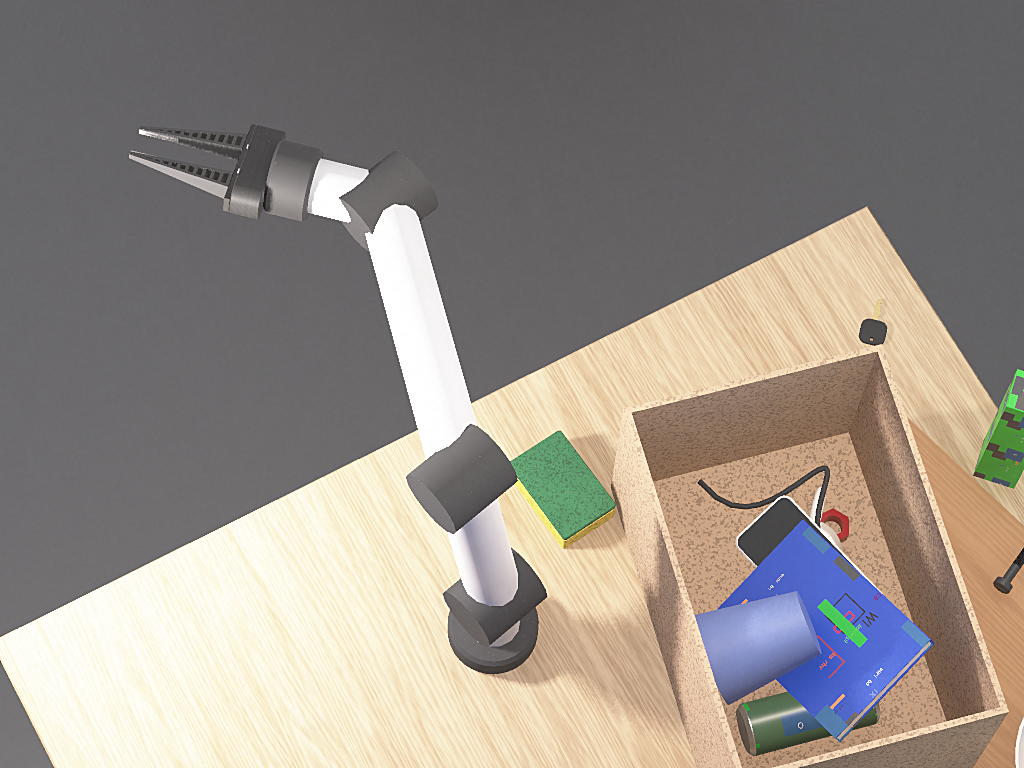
Q: Tell me the distance between the camera and the cup at (757, 642).
A: 9.3 feet
Q: Estimate the real-world distance between point (590, 228) and point (524, 554).
A: 3.8 feet
Q: what is distance of the key at (873, 328) to the camera
A: 10.5 feet
Q: Which is nearer to the camera, would you say: point (706, 514) or point (590, 228)?
A: Point (706, 514)
Q: Estimate depth: point (873, 72).
A: 14.0 feet
Q: What's the depth to the book at (842, 629)?
A: 9.5 feet
Q: what is distance of point (524, 554) to the camera
A: 10.1 feet
